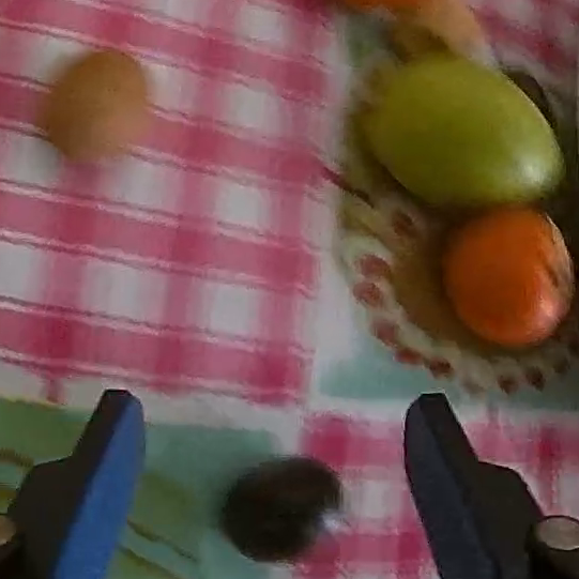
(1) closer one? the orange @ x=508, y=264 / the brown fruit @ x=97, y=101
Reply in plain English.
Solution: In the comparison between the orange @ x=508, y=264 and the brown fruit @ x=97, y=101, the closer to the camera is the brown fruit.
